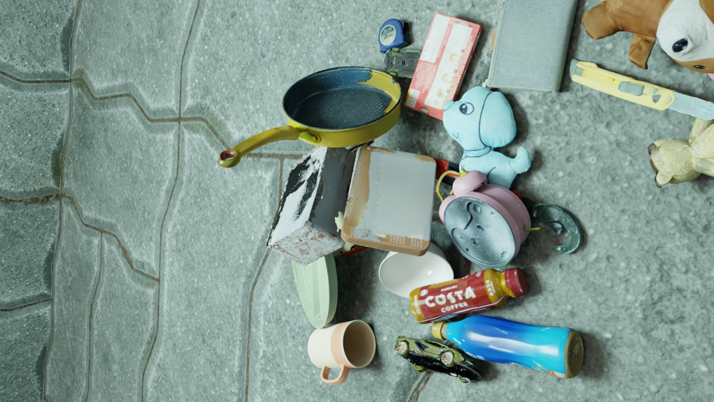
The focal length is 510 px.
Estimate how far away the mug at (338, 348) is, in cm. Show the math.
Edges: (307, 352), (375, 352)
True size ≈ 12.6 cm
Size in the image = 375 − 307 = 68 px
Distance from the camera = focal length × true size / size in the image = 510 × 12.6 / 68 = 94.5 cm
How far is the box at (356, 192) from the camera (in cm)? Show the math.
Edges: (277, 210), (432, 208)
True size ≈ 24.6 cm
Size in the image = √((432 − 277)² + (210 − 208)²) = 155 px
Distance from the camera = focal length × true size / size in the image = 510 × 24.6 / 155 = 80.9 cm
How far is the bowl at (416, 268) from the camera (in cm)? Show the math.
Edges: (380, 282), (445, 256)
True size ≈ 11.3 cm
Size in the image = √((445 − 380)² + (282 − 256)²) = 70 px
Distance from the camera = focal length × true size / size in the image = 510 × 11.3 / 70 = 82.3 cm
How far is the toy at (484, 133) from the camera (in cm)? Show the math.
Edges: (469, 88), (508, 189)
True size ≈ 15.9 cm
Size in the image = √((508 − 469)² + (189 − 88)²) = 108 px
Distance from the camera = focal length × true size / size in the image = 510 × 15.9 / 108 = 75.1 cm
